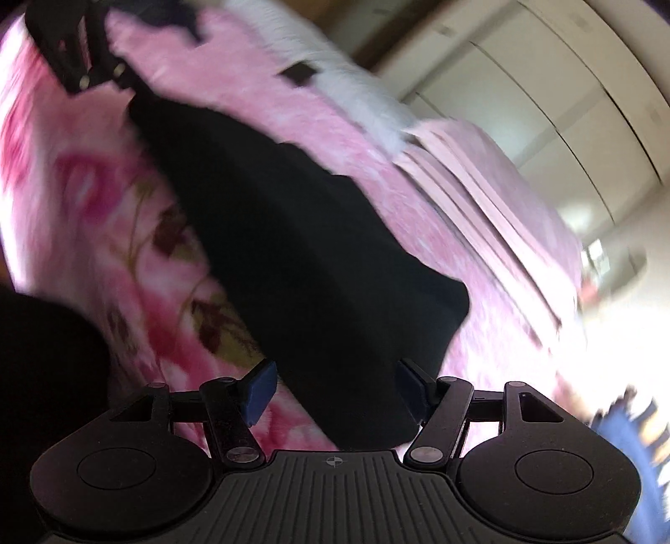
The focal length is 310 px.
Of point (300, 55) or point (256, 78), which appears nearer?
point (256, 78)

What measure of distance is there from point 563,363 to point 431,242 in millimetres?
719

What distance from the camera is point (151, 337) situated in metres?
0.160

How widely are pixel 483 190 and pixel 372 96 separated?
0.438 metres

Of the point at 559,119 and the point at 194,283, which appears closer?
the point at 194,283

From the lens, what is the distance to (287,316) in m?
0.214

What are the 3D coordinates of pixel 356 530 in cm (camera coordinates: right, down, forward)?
(0.4, 3.7, 3.6)

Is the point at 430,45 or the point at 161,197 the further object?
the point at 430,45

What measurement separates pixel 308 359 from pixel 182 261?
112mm

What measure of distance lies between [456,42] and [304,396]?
2226mm

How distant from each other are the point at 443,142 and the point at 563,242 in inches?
19.52

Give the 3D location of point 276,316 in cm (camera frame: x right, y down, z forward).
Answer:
(-3.8, 2.0, 21.2)

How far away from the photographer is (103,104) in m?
0.208

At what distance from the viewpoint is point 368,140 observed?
807mm

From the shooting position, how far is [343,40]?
2.267 meters

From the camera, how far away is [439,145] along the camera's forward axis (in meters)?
0.754

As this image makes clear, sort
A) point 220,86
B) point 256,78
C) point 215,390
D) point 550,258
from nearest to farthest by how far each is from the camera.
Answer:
point 215,390 < point 220,86 < point 256,78 < point 550,258

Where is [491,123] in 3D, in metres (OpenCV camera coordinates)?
(1.061, -1.080, 1.638)

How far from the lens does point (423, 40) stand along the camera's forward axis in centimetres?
149.4

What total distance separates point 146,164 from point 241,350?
176 mm

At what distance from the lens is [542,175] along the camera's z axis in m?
1.636

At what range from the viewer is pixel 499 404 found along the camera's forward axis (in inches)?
3.05

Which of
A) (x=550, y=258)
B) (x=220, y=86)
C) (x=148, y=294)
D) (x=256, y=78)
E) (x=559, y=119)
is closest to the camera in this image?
(x=148, y=294)
